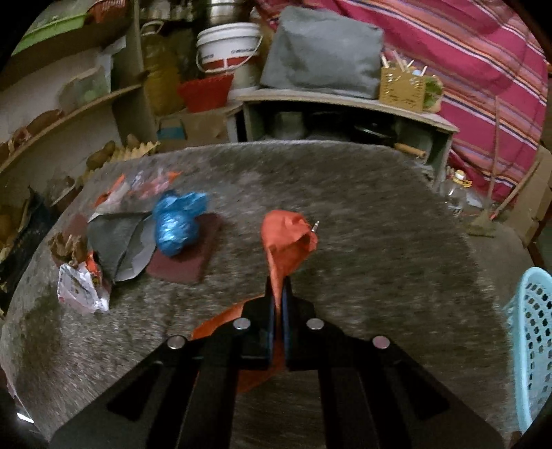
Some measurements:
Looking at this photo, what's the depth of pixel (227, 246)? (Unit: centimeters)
20.5 cm.

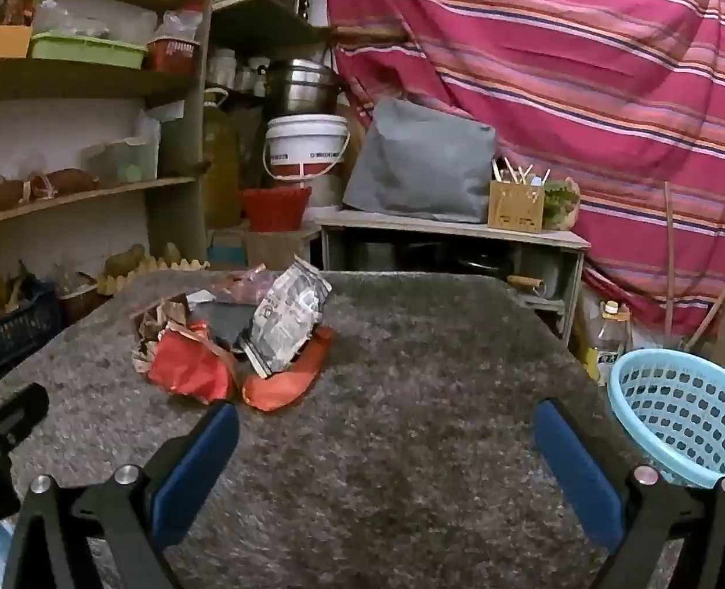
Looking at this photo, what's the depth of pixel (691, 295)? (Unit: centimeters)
104.2 cm.

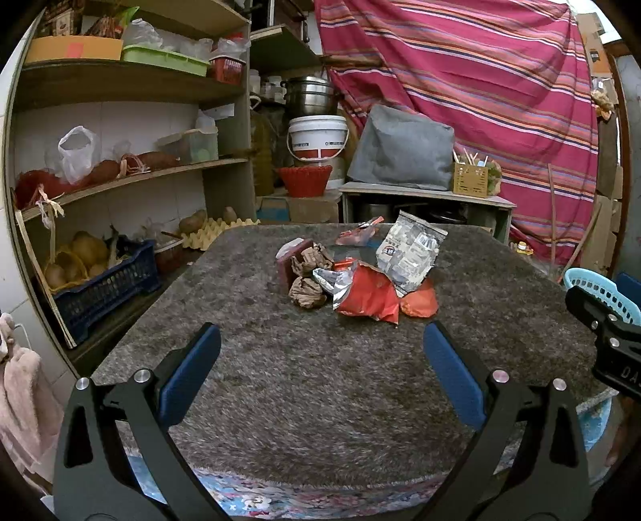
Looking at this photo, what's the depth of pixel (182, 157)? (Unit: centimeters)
67.7 cm.

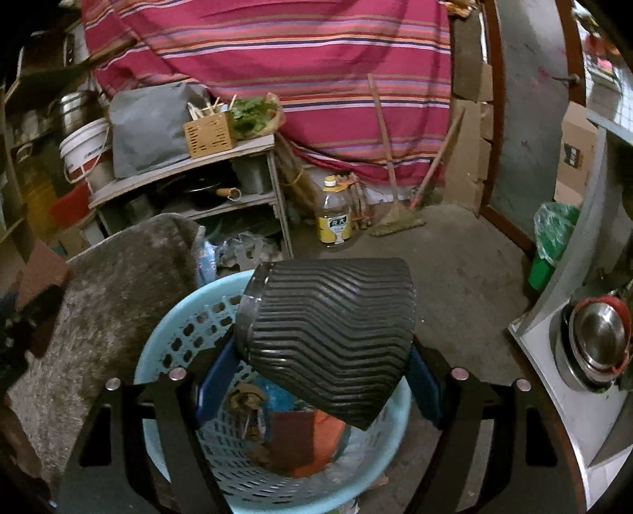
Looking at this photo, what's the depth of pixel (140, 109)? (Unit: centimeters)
56.7 cm.

